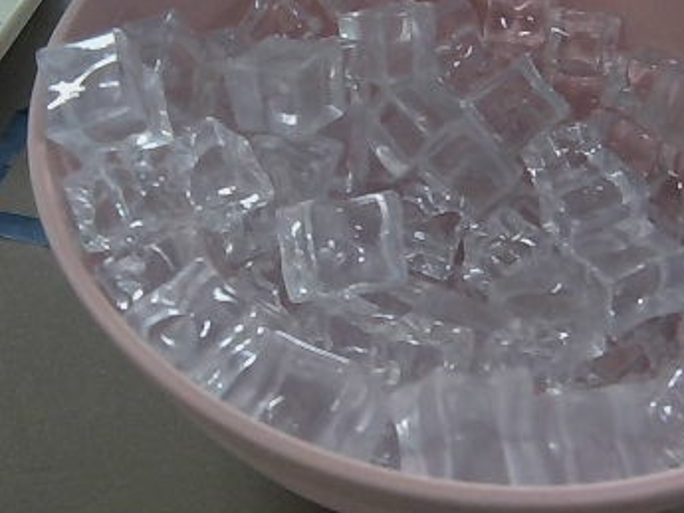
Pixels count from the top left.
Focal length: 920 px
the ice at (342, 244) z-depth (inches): 8.4
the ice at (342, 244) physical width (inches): 1.1
